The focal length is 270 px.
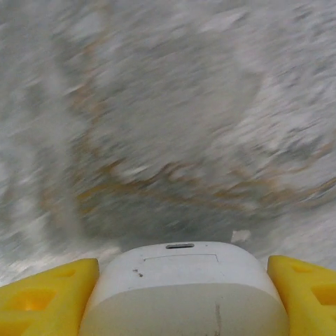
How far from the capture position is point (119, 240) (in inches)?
4.32

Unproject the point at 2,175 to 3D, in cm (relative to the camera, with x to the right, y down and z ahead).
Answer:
(-6.0, 0.3, 10.1)

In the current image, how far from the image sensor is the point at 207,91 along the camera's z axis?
9.4cm

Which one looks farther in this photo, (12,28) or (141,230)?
(141,230)

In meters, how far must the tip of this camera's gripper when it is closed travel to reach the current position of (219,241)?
0.025

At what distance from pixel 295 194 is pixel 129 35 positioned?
0.277ft

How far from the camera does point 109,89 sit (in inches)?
3.66

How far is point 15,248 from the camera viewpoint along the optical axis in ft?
0.360

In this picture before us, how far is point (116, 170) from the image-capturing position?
0.101m

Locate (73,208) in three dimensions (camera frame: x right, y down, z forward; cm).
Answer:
(-3.6, 1.5, 10.5)

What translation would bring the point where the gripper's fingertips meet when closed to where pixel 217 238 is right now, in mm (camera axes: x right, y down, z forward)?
(16, -7, 18)

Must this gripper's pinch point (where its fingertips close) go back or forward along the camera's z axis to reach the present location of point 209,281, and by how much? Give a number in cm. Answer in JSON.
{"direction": "back", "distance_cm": 2.5}

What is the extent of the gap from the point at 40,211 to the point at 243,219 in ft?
0.260

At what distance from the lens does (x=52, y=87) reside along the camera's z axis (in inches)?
3.63

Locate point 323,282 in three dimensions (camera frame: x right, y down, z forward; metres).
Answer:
(0.041, 0.030, 0.070)

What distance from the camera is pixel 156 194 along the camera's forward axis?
104 mm

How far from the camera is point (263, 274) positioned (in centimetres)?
7.6

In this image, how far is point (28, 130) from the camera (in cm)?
9.6

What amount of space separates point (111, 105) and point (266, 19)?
5.9 cm

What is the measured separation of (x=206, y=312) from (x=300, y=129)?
0.234ft

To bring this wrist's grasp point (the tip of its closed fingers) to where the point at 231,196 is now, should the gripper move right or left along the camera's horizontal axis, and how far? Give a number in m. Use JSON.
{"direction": "right", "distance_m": 0.020}

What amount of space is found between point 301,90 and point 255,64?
19 mm

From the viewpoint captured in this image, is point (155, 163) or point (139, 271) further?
point (155, 163)
